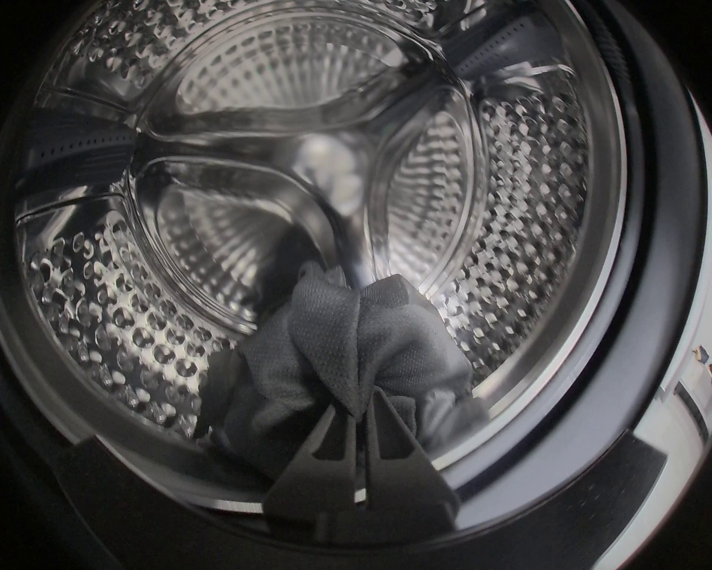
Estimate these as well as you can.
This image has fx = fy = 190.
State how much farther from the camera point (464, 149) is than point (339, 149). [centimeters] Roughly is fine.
Along the viewing axis, point (464, 149) lies beyond point (339, 149) by 6cm.

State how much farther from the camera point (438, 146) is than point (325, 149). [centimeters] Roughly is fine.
Along the viewing axis, point (438, 146) lies beyond point (325, 149) by 5cm.

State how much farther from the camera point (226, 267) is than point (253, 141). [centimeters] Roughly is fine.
Along the viewing axis, point (226, 267) lies beyond point (253, 141) by 7cm.

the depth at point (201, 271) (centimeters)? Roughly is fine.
Relative to the camera, point (201, 271) sits at a depth of 21cm.

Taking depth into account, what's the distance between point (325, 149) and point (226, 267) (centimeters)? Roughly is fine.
The distance from point (325, 149) to point (226, 267) is 19cm.

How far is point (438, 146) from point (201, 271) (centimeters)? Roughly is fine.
As the crow flies, point (438, 146) to point (201, 271) is 37cm.

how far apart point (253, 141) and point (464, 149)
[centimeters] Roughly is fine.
The real-world distance between point (253, 141) and point (464, 149) is approximately 29cm.

